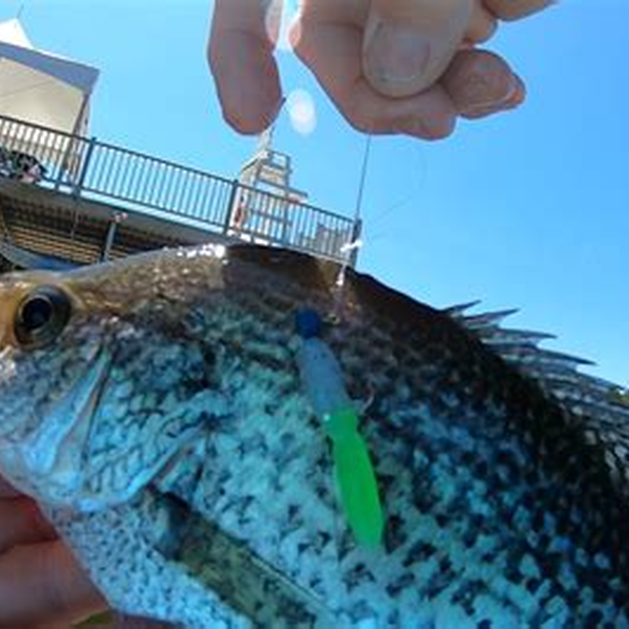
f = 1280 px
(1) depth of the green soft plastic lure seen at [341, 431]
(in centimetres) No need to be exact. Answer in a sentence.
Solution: The depth of the green soft plastic lure seen at [341, 431] is 26 cm.
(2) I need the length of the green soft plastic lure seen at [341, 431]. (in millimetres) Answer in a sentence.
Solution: The maximum extent of the green soft plastic lure seen at [341, 431] is roughly 50 mm.
